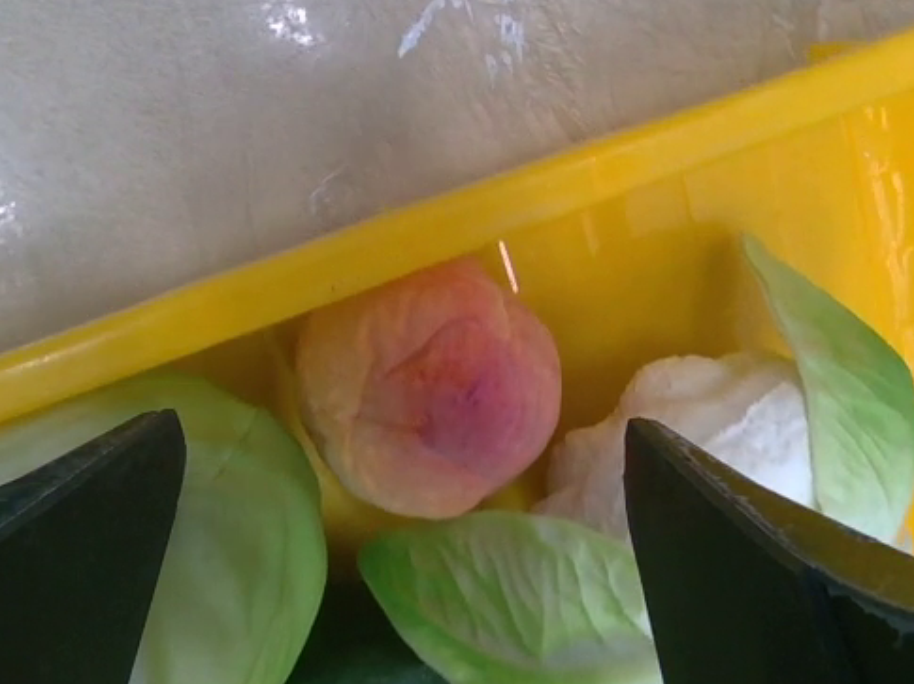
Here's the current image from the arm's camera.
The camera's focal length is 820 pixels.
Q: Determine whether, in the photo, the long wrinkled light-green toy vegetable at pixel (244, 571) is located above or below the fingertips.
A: Below.
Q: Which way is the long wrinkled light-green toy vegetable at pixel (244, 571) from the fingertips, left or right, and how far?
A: 30 mm to the left.
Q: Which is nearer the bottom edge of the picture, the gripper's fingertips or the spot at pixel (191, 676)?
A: The spot at pixel (191, 676).
